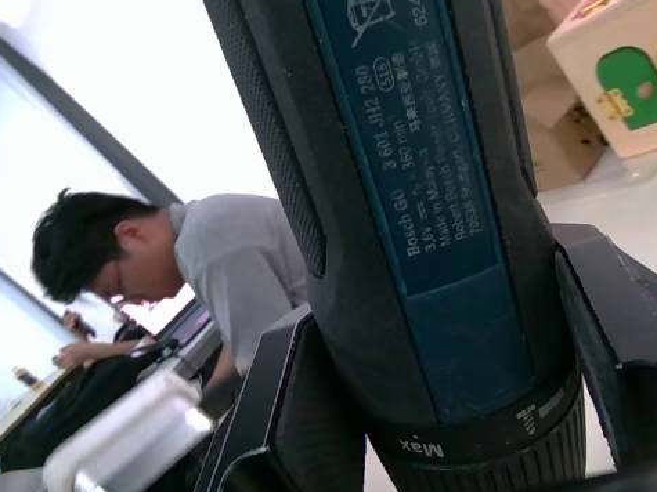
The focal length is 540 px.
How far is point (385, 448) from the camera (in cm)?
7.9
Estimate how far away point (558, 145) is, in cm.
45.7
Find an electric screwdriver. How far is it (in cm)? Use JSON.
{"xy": [361, 33], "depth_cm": 5.7}
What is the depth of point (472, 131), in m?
0.06
